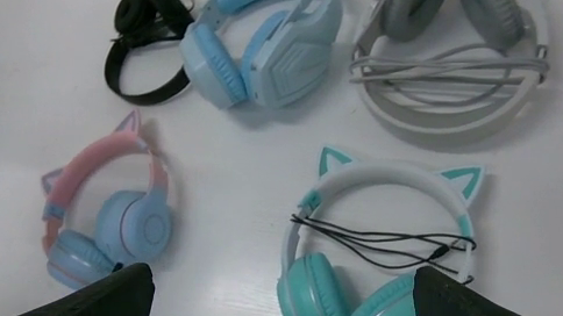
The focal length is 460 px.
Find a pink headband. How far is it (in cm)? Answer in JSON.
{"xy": [62, 182], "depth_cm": 60.1}
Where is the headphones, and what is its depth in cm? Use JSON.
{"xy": [284, 64], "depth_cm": 48.6}
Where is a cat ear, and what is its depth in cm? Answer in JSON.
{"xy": [465, 178], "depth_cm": 43.7}
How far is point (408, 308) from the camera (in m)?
0.369
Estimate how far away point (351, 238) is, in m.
0.468
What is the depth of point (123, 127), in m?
0.607
